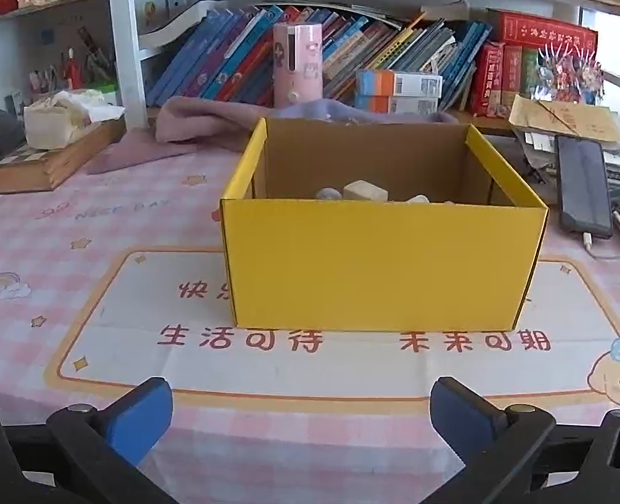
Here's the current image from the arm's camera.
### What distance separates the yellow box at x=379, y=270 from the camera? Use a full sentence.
The image puts the yellow box at x=379, y=270 at a depth of 13.2 inches.

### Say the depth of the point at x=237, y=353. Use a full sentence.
From where the picture was taken, the point at x=237, y=353 is about 13.7 inches away.

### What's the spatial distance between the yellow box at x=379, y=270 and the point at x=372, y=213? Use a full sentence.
From the yellow box at x=379, y=270 to the point at x=372, y=213 it is 1.9 inches.

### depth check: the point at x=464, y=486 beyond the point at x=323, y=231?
no

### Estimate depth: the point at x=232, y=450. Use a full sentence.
In camera coordinates, the point at x=232, y=450 has a depth of 11.4 inches.

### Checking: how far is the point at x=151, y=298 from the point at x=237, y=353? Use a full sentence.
The point at x=151, y=298 and the point at x=237, y=353 are 4.5 inches apart.

